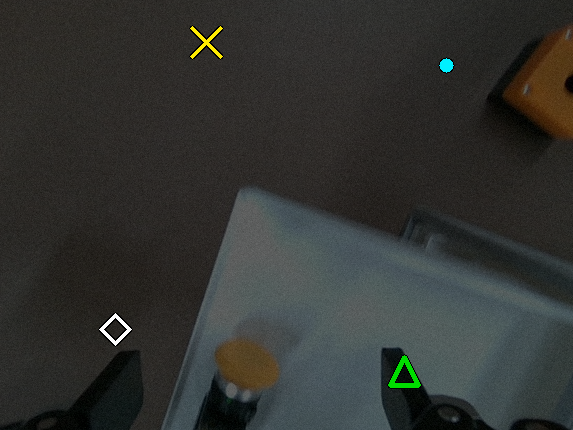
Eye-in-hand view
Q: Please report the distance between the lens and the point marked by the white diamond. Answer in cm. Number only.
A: 48.1
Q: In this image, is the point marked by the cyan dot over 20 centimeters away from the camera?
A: yes
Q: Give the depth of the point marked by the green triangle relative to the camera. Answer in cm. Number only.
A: 13.0
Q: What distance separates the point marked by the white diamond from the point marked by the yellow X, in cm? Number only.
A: 34.1
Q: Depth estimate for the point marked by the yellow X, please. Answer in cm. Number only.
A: 41.7
